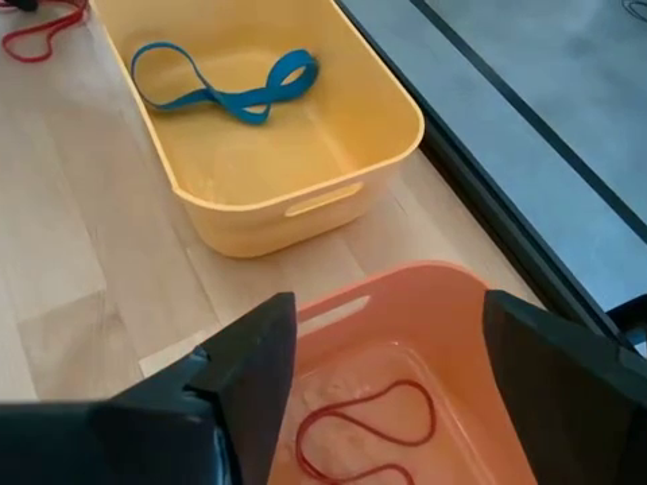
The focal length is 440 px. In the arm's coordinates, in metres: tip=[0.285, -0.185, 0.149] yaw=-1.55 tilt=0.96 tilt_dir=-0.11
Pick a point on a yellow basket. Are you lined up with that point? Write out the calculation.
Yellow basket: at (276, 181)
Spot straight below the gripper: (311, 429)
Offset right in the image ≈ -0.032 m
Offset up in the image ≈ 0.160 m
Image right, in the arm's axes = (cos(yaw), sin(yaw)) = (cos(-1.55), sin(-1.55)) = (0.021, -1.000)
Image up, in the arm's axes = (-sin(yaw), cos(yaw)) = (1.000, 0.021)
Move = offset right × image right + offset up × image up = -0.032 × (0.021, -1.000) + 0.160 × (1.000, 0.021) = (0.159, 0.035) m
Goal = tip + move = (0.285, -0.185) + (0.159, 0.035) = (0.444, -0.150) m
Distance to move = √(0.159² + 0.035²) = 0.163 m
Lined up (within 0.02 m)? 0.163 ≥ 0.02, so no
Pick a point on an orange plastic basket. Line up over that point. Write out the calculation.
Orange plastic basket: at (407, 337)
Spot straight below the gripper: (311, 429)
Offset right in the image ≈ 0.052 m
Offset up in the image ≈ 0.049 m
Image right, in the arm's axes = (cos(yaw), sin(yaw)) = (cos(-1.55), sin(-1.55)) = (0.021, -1.000)
Image up, in the arm's axes = (-sin(yaw), cos(yaw)) = (1.000, 0.021)
Move = offset right × image right + offset up × image up = 0.052 × (0.021, -1.000) + 0.049 × (1.000, 0.021) = (0.050, -0.051) m
Goal = tip + move = (0.285, -0.185) + (0.050, -0.051) = (0.335, -0.236) m
Distance to move = √(0.050² + (-0.051)²) = 0.071 m
Lined up to begin with (within 0.02 m)? 0.071 ≥ 0.02, so no
